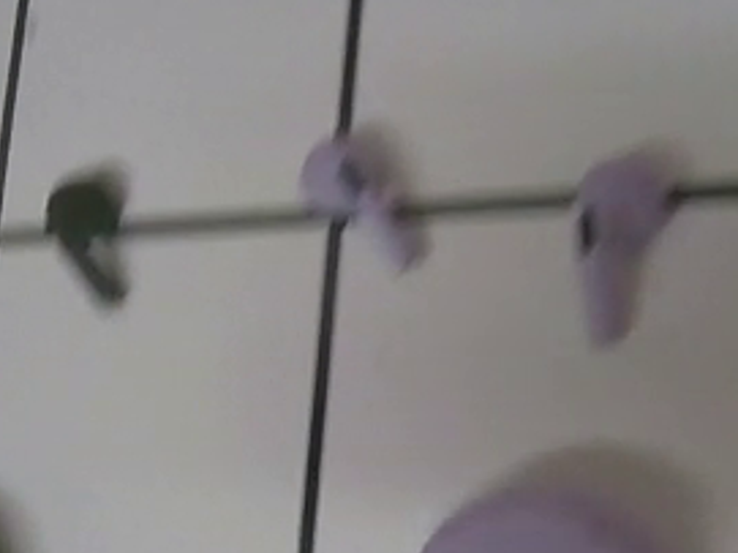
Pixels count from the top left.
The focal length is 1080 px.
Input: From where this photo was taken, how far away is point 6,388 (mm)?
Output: Approx. 262mm.
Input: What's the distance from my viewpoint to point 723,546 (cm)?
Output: Approx. 18.1cm.
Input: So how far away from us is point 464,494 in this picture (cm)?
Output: Approx. 20.4cm.
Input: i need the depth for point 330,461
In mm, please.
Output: Approx. 218mm.
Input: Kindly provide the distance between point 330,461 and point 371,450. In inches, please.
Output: Approx. 0.4in.
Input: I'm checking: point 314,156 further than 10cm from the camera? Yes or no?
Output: Yes.
